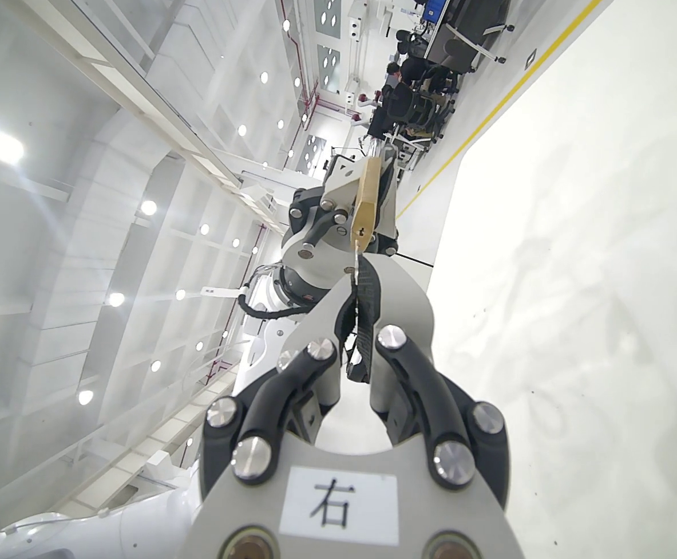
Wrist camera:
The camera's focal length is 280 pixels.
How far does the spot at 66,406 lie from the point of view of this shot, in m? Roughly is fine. 3.19 m.
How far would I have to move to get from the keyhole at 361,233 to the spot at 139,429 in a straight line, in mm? 6222 mm.
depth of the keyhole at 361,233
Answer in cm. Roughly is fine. 16 cm.
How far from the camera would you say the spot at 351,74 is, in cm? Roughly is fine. 587 cm.
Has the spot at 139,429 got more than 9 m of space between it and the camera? Nope.
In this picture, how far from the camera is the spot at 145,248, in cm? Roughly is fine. 383 cm.
